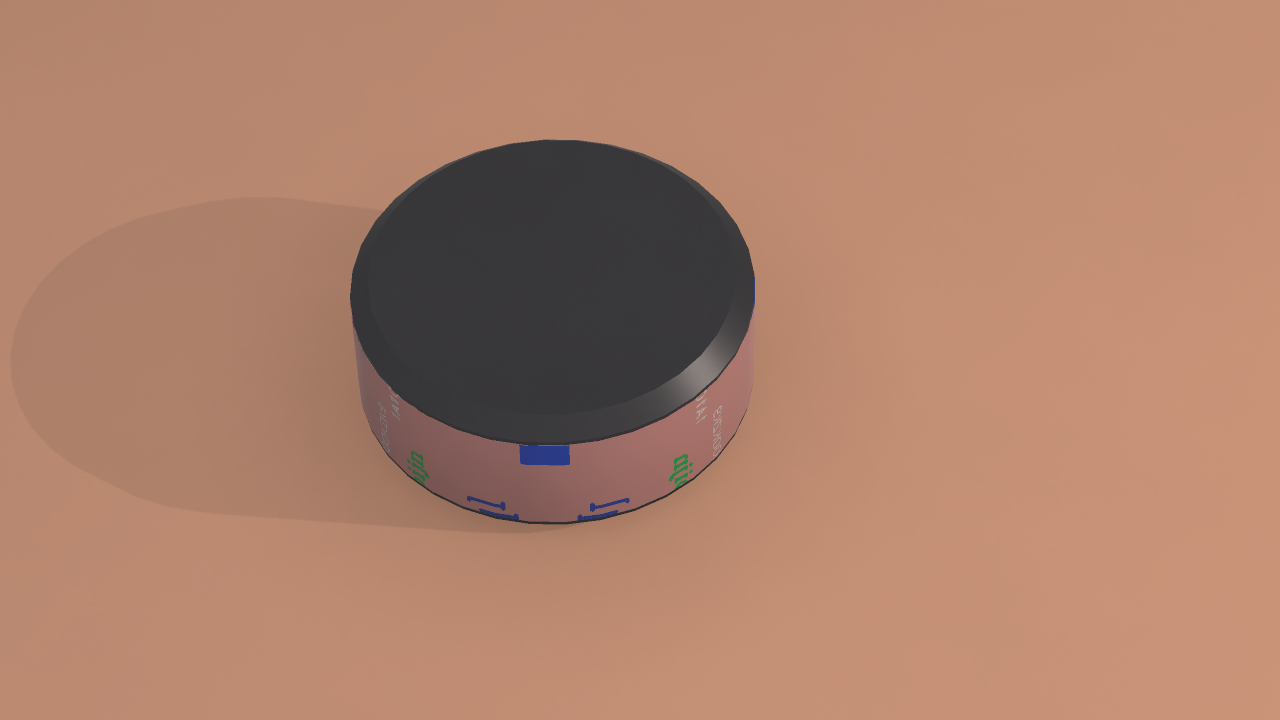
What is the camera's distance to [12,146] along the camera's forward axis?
852mm

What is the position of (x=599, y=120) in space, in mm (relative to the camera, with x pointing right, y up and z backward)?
(-9, 55, -855)

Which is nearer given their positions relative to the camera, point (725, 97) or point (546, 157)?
point (546, 157)

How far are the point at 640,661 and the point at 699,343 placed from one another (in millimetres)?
66

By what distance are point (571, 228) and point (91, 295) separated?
0.372 ft

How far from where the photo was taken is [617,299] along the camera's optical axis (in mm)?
773

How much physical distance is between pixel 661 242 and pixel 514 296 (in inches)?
1.34

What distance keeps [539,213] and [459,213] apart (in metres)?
0.017

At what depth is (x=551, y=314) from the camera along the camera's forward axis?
771mm

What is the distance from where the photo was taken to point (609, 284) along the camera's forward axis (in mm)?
776

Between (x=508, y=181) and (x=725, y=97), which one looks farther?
(x=725, y=97)

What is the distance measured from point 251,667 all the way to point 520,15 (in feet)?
0.639

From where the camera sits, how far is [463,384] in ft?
2.489

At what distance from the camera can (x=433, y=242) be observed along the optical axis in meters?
0.784

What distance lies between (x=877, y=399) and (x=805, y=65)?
0.102 meters

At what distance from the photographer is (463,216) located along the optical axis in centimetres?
78.9

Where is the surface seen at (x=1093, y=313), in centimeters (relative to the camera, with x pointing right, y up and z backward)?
(9.9, 1.0, -81.5)

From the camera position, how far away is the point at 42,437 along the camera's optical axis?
0.796 m

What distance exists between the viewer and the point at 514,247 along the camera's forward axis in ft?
2.568

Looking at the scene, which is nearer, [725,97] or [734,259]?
[734,259]

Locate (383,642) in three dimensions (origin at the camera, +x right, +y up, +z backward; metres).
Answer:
(-0.052, -0.058, -0.760)
